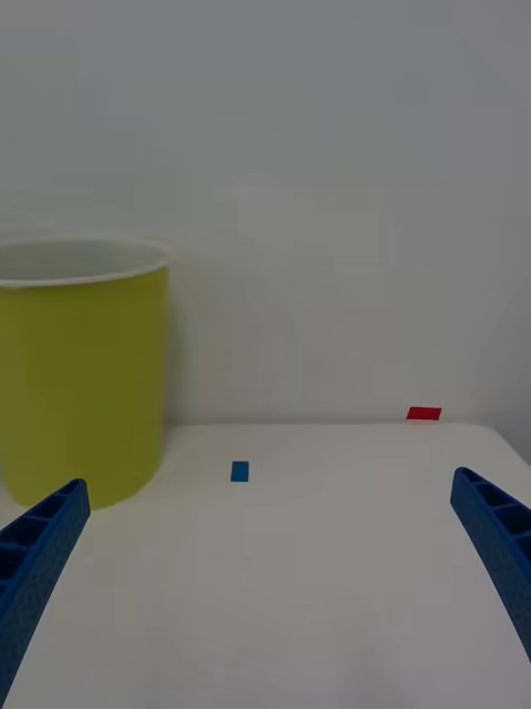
farther target (the spot at (423, 669), the spot at (148, 89)): the spot at (148, 89)
nearest pick (the spot at (97, 704), the spot at (379, 36)): the spot at (97, 704)
depth to the spot at (141, 122): 19.1 inches
nearest to cam (the spot at (489, 387)|the spot at (345, 650)): the spot at (345, 650)
